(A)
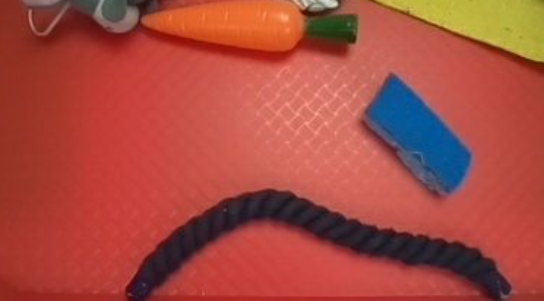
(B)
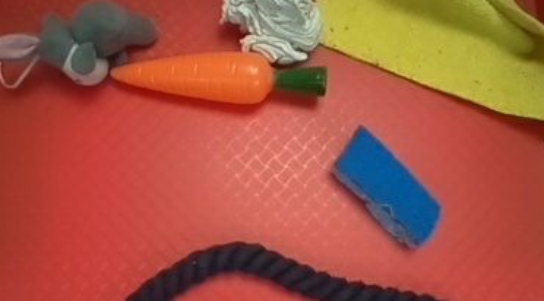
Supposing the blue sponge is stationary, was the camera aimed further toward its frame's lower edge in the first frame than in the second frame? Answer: Yes.
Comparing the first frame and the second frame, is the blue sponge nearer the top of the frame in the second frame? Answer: No.
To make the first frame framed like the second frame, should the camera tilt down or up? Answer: Up.
